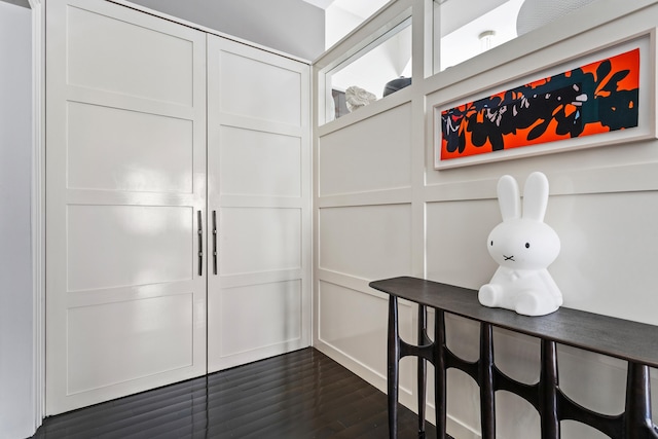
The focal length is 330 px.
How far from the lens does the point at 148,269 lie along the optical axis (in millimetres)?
2102

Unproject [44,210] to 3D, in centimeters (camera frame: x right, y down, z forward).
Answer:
(-158, -5, 181)

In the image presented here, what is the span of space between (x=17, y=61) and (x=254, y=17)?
1677 mm

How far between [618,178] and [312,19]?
2.81 metres

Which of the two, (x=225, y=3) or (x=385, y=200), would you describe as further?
(x=225, y=3)

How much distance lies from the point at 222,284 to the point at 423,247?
4.74 ft

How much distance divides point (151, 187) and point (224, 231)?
553 millimetres

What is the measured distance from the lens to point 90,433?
5.55 ft

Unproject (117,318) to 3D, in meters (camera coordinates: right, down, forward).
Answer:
(-1.30, 0.61, 2.01)

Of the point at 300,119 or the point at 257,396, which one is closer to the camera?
the point at 257,396

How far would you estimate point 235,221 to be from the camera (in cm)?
241

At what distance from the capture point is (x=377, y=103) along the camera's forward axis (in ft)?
6.75

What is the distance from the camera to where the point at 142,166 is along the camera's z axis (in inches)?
81.8

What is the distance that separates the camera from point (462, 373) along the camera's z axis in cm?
162

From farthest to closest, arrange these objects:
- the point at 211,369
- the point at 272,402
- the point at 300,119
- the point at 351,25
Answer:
the point at 351,25, the point at 300,119, the point at 211,369, the point at 272,402

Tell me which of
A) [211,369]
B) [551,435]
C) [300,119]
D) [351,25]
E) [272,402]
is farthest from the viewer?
[351,25]

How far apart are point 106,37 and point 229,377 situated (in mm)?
2311

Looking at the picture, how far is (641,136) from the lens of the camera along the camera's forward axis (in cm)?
102

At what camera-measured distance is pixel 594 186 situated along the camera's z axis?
3.75 feet

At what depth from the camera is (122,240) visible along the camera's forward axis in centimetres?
202

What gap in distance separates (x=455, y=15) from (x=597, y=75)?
2.89 feet

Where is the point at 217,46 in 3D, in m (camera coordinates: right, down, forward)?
(-0.79, -1.23, 2.32)

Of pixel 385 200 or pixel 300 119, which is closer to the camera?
pixel 385 200
